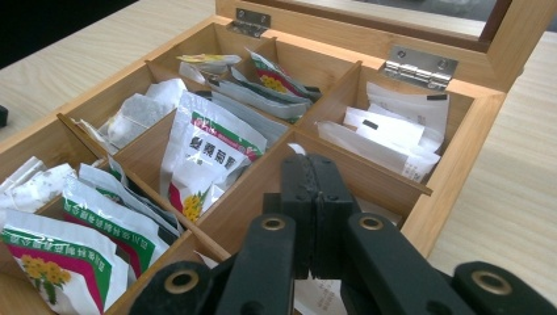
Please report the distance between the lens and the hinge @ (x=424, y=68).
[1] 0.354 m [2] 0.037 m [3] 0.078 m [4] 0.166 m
[4]
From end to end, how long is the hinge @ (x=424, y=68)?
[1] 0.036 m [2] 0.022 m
[1]
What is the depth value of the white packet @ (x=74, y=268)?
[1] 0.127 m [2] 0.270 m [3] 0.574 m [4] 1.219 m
[1]
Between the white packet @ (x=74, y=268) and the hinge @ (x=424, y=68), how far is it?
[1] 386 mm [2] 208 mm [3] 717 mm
[2]
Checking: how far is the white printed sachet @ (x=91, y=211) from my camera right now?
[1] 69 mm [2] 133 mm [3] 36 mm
[2]
